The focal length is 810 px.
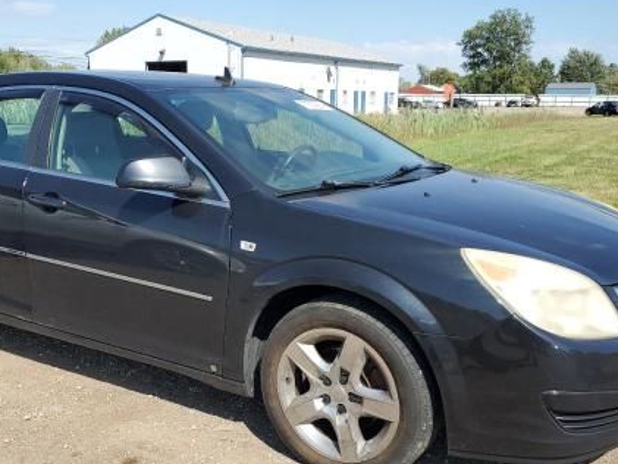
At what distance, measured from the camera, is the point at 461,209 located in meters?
3.63

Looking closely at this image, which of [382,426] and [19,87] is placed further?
[19,87]

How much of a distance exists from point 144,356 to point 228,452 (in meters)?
0.64

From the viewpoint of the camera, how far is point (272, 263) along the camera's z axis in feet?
11.4

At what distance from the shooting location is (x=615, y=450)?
12.4ft

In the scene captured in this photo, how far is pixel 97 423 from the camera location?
395cm

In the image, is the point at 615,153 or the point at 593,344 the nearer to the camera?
the point at 593,344

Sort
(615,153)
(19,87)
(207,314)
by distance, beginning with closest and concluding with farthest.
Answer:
(207,314) → (19,87) → (615,153)

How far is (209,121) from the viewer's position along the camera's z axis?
13.1 feet

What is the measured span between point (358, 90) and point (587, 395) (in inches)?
2100

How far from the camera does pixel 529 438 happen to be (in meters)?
3.09

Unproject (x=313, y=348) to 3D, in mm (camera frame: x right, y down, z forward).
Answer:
(19, 500, 3443)

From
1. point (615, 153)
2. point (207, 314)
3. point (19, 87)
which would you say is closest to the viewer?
point (207, 314)

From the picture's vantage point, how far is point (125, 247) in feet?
12.5

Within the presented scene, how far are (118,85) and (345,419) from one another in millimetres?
2070

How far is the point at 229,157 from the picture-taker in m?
3.76

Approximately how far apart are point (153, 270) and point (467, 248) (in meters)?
1.47

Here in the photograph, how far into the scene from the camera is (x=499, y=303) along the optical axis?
3.05 m

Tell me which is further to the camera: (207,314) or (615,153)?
(615,153)

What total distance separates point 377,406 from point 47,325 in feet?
6.40

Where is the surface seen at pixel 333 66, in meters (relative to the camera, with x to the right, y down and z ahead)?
(1.54, -10.31, 51.00)

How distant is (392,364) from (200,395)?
1.49 metres

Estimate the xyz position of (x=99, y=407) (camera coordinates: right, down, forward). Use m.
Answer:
(-1.10, 0.92, 4.14)
